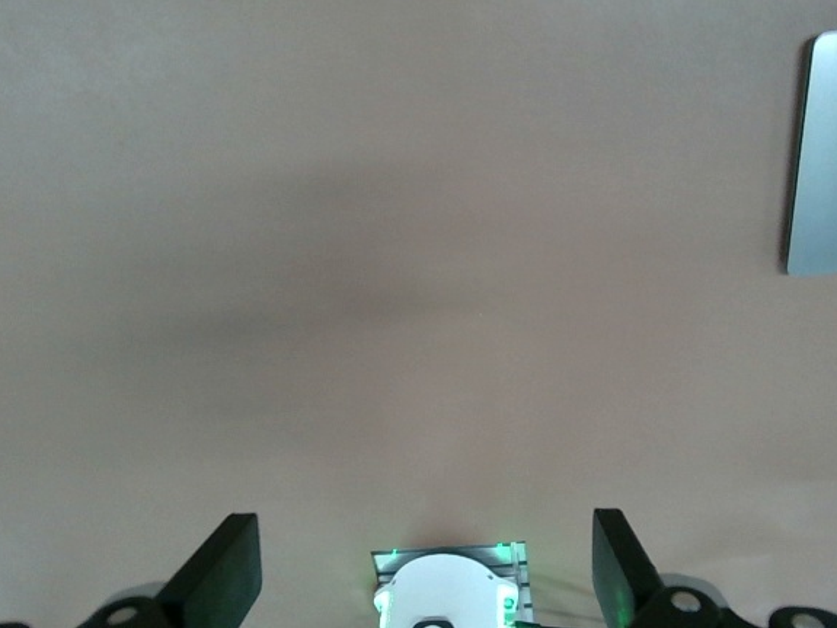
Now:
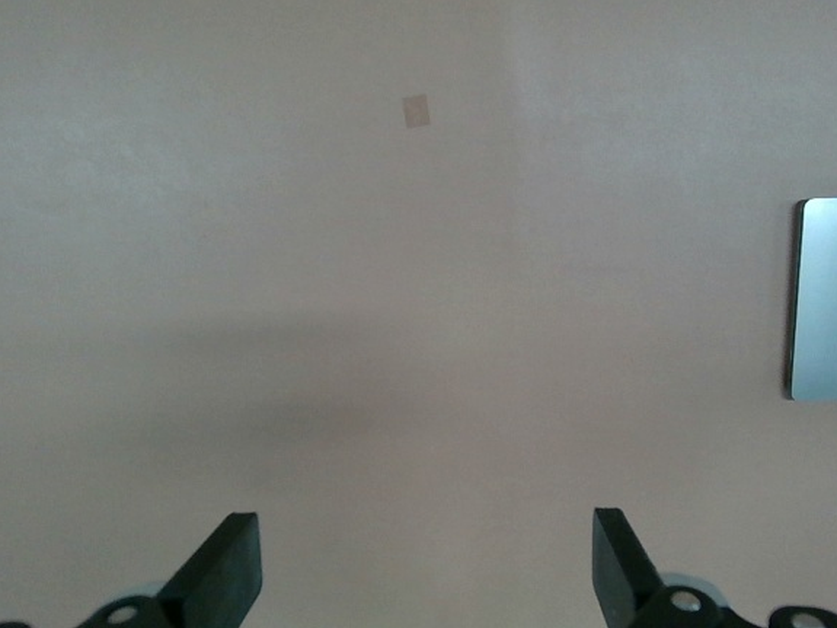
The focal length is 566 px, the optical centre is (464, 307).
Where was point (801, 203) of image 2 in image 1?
[811, 41]
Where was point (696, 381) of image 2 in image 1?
[680, 261]
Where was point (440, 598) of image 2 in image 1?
[427, 486]
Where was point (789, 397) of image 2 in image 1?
[785, 272]
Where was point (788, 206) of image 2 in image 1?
[795, 45]
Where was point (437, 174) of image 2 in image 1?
[367, 44]
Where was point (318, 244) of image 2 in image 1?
[245, 141]
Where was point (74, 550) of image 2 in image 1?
[75, 463]
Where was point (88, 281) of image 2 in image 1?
[9, 204]
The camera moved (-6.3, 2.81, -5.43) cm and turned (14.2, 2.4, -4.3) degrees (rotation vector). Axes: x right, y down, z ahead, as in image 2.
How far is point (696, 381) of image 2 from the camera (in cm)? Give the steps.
Same point in image 1: (680, 261)
Lens distortion: small
Without the rotation = (680, 261) rotated by (-14.2, -2.4, 4.3) degrees = (654, 417)
Parallax in x = 654 - 696 = -42 px
Pixels from centre = 654 - 464 = 190 px
Depth = (focal length * move right - pixels from centre * move ahead) / parallax = (566 * (-6.3) - 190 * (-5.43)) / (-42) = (-3565.8 - (-1031.7)) / (-42) = -2534.1 / (-42) = 60.3 cm
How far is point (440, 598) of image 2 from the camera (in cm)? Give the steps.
Same point in image 1: (427, 486)
Lens distortion: small
Without the rotation = (427, 486) rotated by (-14.2, -2.4, 4.3) degrees = (376, 654)
Parallax in x = 376 - 440 = -64 px
Pixels from centre = 376 - 464 = -88 px
Depth = (focal length * move right - pixels from centre * move ahead) / parallax = (566 * (-6.3) - (-88) * (-5.43)) / (-64) = (-3565.8 - 477.84) / (-64) = -4043.64 / (-64) = 63.2 cm
